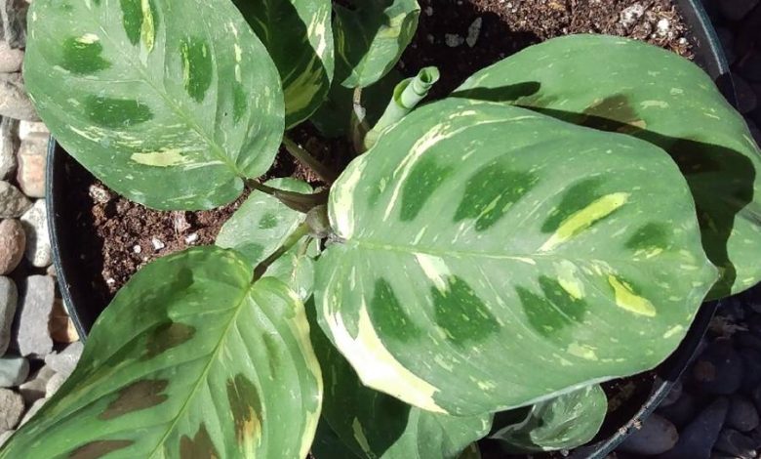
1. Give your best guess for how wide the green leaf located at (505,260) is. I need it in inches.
3.0 inches
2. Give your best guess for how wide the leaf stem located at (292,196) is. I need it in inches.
0.2 inches
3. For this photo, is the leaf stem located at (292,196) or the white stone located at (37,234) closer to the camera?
the leaf stem
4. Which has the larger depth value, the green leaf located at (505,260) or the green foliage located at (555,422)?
the green foliage
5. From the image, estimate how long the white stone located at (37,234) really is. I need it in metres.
0.027 metres
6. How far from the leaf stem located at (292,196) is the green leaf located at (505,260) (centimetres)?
10.2 centimetres
